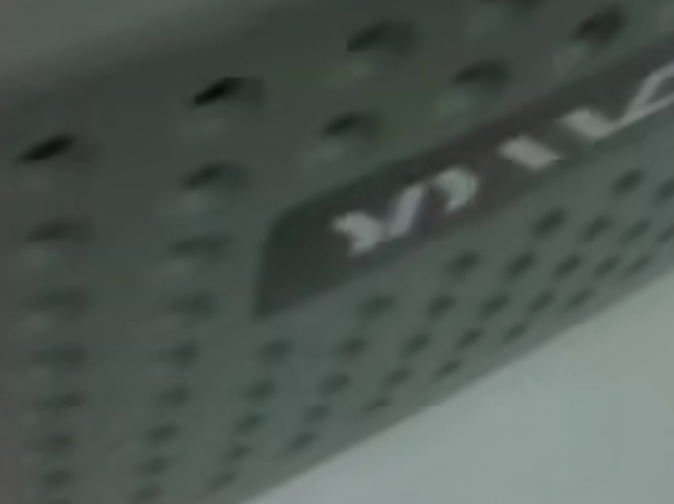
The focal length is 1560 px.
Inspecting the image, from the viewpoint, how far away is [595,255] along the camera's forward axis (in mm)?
183

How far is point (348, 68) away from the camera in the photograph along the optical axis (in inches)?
3.69

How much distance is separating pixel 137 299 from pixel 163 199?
16 millimetres

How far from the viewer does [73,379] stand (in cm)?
12.1

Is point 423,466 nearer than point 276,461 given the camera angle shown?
No

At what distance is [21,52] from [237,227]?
3.7 centimetres

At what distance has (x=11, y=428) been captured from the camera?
12.5 centimetres

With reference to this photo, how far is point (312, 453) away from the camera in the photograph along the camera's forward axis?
0.661 feet

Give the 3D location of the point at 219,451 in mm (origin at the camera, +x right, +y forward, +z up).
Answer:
(-13, 170, -22)

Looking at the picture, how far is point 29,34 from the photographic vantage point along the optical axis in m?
0.072

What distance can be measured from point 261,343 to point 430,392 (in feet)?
0.240

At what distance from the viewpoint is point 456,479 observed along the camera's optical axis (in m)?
0.233

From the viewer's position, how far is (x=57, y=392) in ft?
0.400

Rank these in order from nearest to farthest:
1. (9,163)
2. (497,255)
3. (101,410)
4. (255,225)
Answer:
1. (9,163)
2. (255,225)
3. (101,410)
4. (497,255)

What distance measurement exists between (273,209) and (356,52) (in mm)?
20

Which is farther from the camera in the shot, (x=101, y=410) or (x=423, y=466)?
(x=423, y=466)

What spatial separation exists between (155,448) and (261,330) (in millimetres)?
26

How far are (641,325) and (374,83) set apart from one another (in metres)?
0.159

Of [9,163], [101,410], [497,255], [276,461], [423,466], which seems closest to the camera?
[9,163]

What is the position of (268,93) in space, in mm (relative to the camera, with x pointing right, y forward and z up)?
(-4, 91, 9)

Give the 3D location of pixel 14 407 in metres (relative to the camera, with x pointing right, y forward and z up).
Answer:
(-0.024, 0.121, -0.012)

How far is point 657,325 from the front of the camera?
249mm

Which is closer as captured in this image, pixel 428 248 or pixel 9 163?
pixel 9 163
